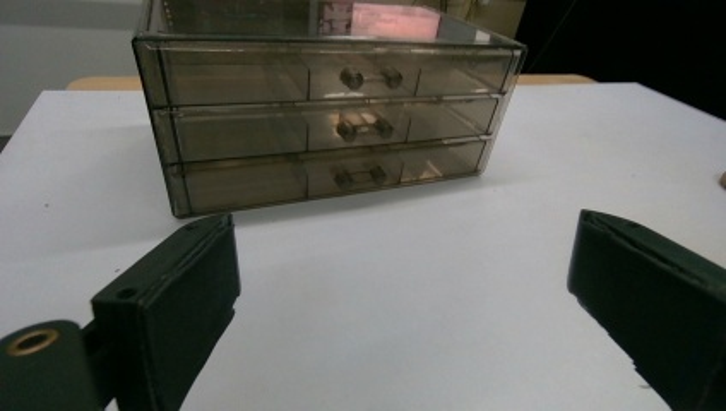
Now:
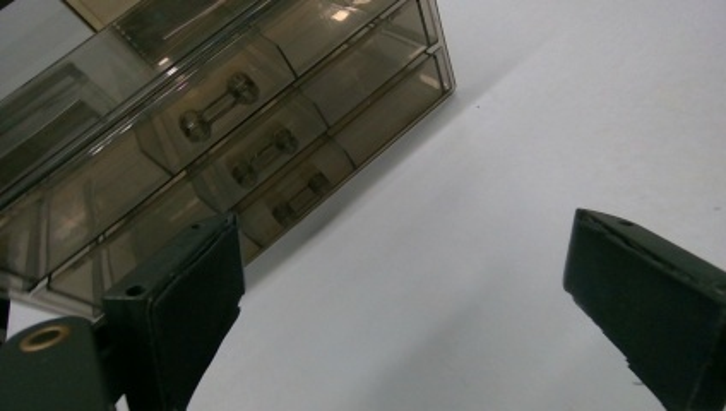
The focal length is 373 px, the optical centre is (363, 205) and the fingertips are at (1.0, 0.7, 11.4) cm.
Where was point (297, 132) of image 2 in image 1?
[390, 129]
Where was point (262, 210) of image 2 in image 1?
[324, 172]
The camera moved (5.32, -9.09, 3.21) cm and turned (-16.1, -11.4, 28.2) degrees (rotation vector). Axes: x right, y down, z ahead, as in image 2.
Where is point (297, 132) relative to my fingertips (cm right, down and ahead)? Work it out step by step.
Match in image 1: (390, 129)
Lens distortion: small
Without the rotation = (390, 129) rotated by (16.1, 11.4, -28.2) degrees = (398, -14)
Shift in y = -14 - 132 = -146 px
Pixels from centre = -14 - 205 = -219 px
Depth = (focal length · move down - pixels from centre · move ahead) / shift = (373 · (-9.09) - (-219) · 3.21) / (-146) = (-3390.57 - (-702.99)) / (-146) = -2687.58 / (-146) = 18.4 cm
Right of the camera = (x - centre x) · depth / focal length = (297 - 363) · 18.4 / 373 = -3.3 cm
Down from the camera = (y - centre y) · depth / focal length = (132 - 205) · 18.4 / 373 = -3.6 cm
From the fingertips = (right, down, depth) - fingertips = (-3.3, -3.6, 18.4) - (1.0, 0.7, 11.4) = (-4.3, -4.3, 7.0) cm
Between the fingers? no
